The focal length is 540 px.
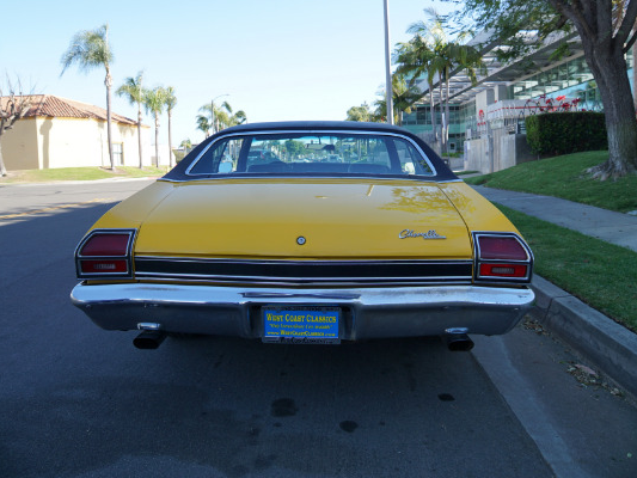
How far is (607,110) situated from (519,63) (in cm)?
397

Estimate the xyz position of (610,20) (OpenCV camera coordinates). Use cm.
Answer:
(561, -420, 1035)

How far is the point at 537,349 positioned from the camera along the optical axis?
386 cm

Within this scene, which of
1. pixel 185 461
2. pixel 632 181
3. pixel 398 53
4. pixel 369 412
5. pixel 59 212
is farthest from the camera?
pixel 398 53

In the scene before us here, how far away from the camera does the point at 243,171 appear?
159 inches

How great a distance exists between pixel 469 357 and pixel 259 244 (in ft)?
6.31

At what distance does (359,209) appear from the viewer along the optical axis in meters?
2.85

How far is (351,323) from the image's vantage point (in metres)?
2.64

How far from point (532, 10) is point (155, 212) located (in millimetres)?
11904

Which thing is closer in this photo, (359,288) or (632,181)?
(359,288)

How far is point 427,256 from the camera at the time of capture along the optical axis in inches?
104

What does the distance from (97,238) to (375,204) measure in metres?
1.49

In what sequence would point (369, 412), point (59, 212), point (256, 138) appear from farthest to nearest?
point (59, 212) > point (256, 138) > point (369, 412)

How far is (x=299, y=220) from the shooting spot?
107 inches

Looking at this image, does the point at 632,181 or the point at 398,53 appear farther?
the point at 398,53

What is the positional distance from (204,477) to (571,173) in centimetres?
1217

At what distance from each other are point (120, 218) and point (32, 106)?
47.4m

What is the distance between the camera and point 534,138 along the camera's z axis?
1698 cm

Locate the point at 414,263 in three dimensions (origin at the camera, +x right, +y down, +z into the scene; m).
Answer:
(0.47, 0.12, 2.65)

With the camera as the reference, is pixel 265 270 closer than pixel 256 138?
Yes

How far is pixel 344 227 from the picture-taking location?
268cm

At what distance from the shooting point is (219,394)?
10.3 ft

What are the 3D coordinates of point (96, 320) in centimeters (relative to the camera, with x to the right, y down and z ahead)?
(-117, 43, 283)
